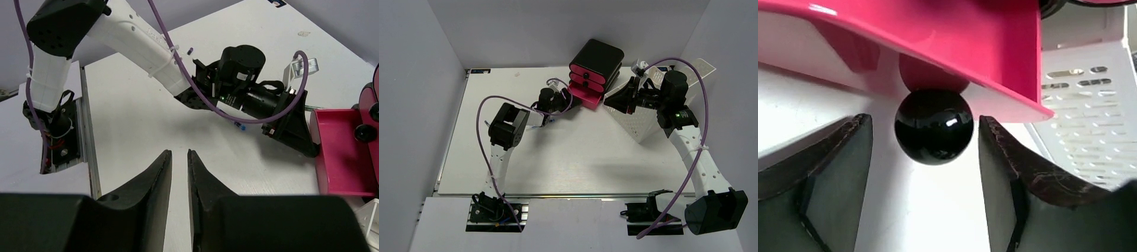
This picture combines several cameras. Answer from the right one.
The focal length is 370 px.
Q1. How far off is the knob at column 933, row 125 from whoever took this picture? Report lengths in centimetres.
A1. 12.9 centimetres

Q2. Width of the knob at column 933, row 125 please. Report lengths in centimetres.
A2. 2.9 centimetres

